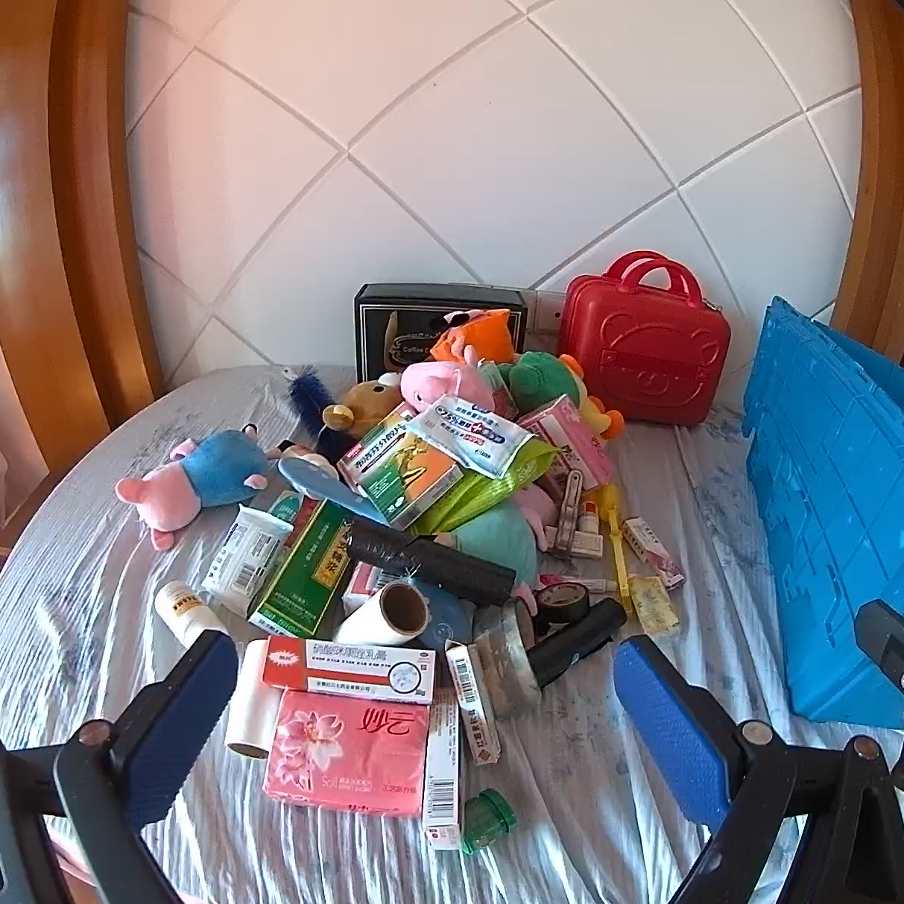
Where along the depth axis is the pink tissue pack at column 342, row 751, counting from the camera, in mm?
The camera is 277 mm from the pink tissue pack at column 342, row 751.

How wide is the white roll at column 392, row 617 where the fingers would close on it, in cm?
Maybe 4.0 cm.

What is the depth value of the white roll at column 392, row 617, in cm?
The camera is 34.2 cm from the white roll at column 392, row 617.

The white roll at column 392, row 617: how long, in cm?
Roughly 6.2 cm at its longest.

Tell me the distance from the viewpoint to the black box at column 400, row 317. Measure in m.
The camera is 0.668 m from the black box at column 400, row 317.

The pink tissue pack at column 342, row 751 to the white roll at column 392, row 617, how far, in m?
roughly 0.110 m

